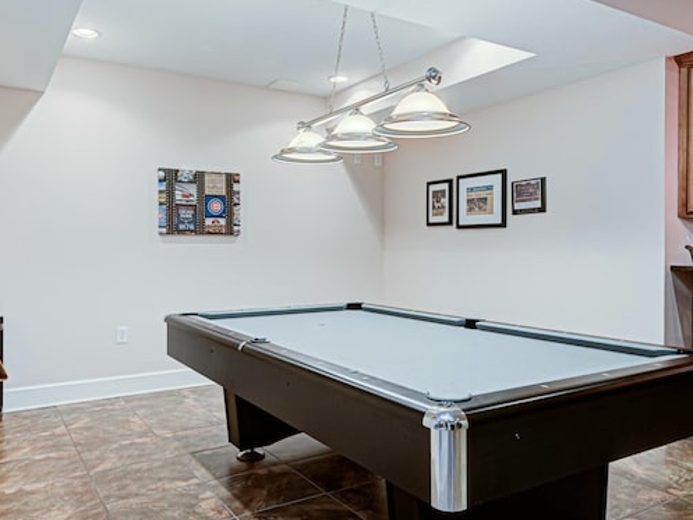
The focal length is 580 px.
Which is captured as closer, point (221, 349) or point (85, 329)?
point (221, 349)

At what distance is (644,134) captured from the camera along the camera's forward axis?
3.59 metres

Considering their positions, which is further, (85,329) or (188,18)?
(85,329)

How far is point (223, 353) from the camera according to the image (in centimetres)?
243

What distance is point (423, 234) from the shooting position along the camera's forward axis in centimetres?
544

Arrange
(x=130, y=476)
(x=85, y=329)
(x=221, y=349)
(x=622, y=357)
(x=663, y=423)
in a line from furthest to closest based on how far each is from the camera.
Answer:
(x=85, y=329) → (x=130, y=476) → (x=221, y=349) → (x=622, y=357) → (x=663, y=423)

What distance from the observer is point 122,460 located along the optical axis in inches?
122

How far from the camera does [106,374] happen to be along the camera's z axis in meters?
4.48

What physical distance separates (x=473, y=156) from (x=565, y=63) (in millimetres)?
1378

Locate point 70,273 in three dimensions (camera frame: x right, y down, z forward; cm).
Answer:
(-206, 10, 435)

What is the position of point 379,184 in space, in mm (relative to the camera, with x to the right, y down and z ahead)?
(345, -773, 5933)

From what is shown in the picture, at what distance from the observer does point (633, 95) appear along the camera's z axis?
3650mm

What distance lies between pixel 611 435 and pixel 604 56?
267 centimetres

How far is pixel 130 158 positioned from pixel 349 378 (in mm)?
3582

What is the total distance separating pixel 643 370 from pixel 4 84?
14.1 feet

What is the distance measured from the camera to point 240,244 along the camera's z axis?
510cm

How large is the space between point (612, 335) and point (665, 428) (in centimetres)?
232

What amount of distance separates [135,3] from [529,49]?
91.5 inches

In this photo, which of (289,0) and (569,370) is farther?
(289,0)

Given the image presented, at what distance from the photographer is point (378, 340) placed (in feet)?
8.41

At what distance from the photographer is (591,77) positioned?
3886mm

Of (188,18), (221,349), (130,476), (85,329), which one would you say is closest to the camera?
(221,349)

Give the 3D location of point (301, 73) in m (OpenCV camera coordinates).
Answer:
(-0.37, -1.54, 4.77)
